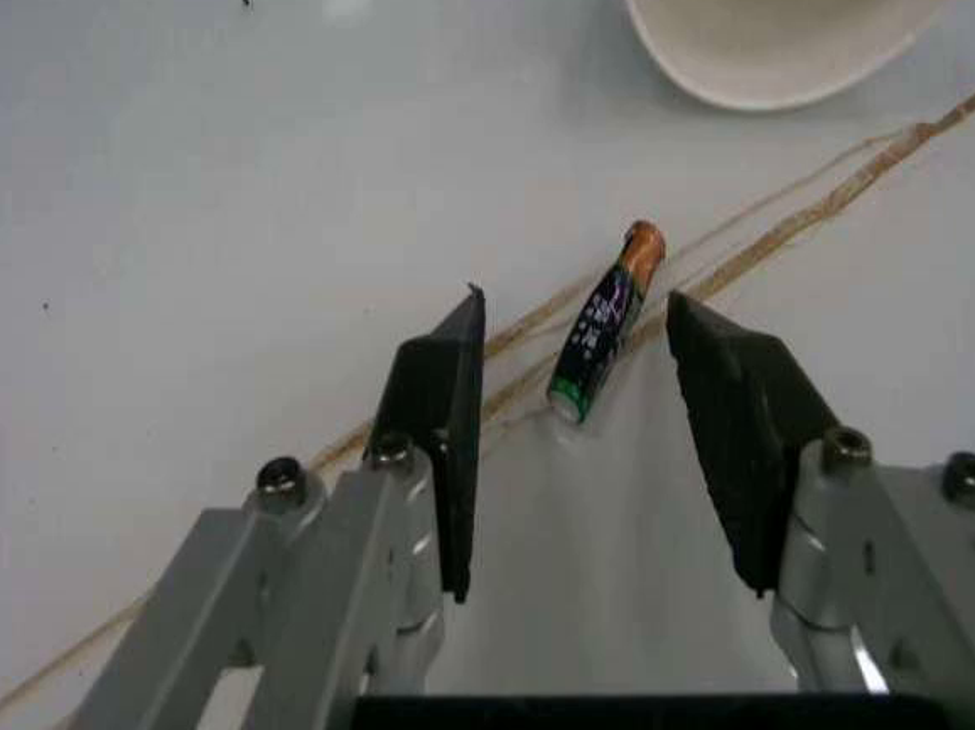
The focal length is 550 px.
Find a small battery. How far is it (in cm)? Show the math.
Position in the image: (604, 322)
Endpoints: (582, 307), (629, 332)
Apparent size = √((629 − 582)² + (332 − 307)²) = 53 px
Real size ≈ 1.3 cm
Depth = focal length × real size ÷ apparent size = 550 × 1.3 ÷ 53 = 13.5 cm
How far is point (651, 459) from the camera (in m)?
0.124
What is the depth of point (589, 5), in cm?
20.5
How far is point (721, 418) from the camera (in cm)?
10.9
